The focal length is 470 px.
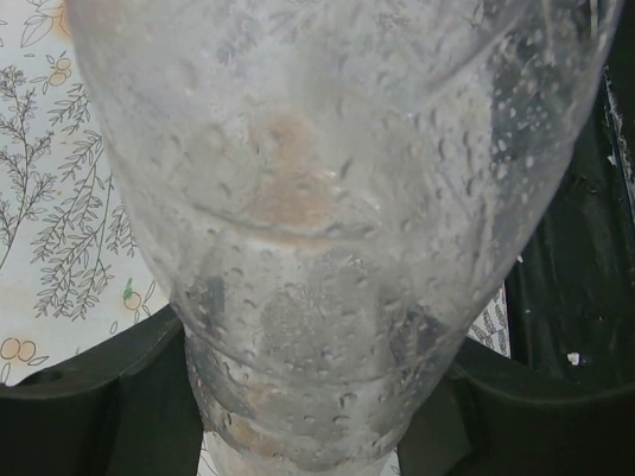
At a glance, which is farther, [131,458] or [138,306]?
[138,306]

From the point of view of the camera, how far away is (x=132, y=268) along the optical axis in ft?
0.732

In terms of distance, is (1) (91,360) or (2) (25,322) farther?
(2) (25,322)

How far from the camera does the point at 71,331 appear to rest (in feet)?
0.696

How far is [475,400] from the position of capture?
71mm

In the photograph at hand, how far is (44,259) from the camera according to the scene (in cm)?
22.3

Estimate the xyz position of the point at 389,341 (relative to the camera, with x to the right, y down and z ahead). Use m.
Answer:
(0.011, 0.016, 0.072)

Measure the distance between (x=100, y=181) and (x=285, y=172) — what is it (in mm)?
213

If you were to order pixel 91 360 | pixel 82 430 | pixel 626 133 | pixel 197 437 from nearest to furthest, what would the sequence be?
1. pixel 82 430
2. pixel 91 360
3. pixel 197 437
4. pixel 626 133

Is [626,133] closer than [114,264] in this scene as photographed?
No

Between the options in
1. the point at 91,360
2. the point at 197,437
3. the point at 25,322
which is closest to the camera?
the point at 91,360

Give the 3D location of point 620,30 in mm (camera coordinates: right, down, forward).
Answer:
(183, -126, 284)

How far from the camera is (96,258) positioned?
0.224 m

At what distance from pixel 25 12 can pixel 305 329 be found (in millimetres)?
308

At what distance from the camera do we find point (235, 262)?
0.211 ft

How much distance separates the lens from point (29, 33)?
0.881 feet

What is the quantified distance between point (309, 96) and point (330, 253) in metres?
0.020

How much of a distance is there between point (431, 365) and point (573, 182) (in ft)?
0.697

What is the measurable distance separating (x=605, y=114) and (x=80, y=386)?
29.5cm

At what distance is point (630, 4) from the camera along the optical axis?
29.2 cm

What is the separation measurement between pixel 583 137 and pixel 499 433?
247mm

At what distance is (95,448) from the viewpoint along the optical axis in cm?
6.4

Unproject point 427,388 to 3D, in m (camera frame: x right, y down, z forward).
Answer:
(0.021, 0.028, 0.088)
